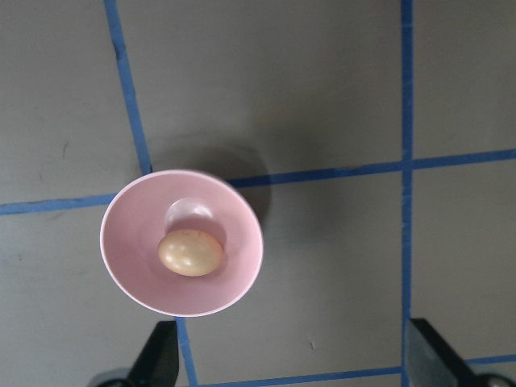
Do I correct left or right to get aligned with the egg at pixel (191, 252)?
left
How much approach distance remains between the fingertips and the egg at pixel (191, 252), in cm?
18.6
